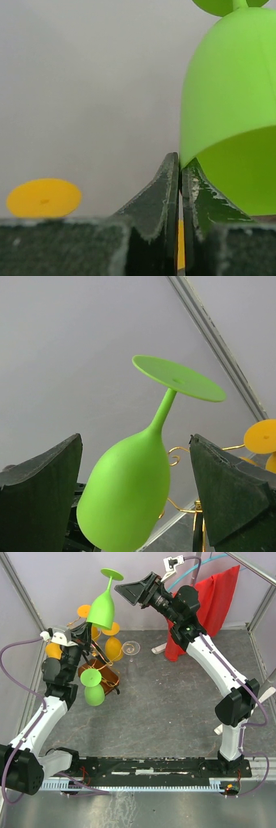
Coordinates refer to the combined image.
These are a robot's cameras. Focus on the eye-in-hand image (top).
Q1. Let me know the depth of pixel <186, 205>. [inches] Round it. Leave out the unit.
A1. 4

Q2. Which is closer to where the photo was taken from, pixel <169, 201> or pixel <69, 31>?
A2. pixel <169, 201>

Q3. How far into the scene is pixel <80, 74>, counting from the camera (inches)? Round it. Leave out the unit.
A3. 20

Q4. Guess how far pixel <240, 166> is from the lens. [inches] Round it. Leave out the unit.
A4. 7

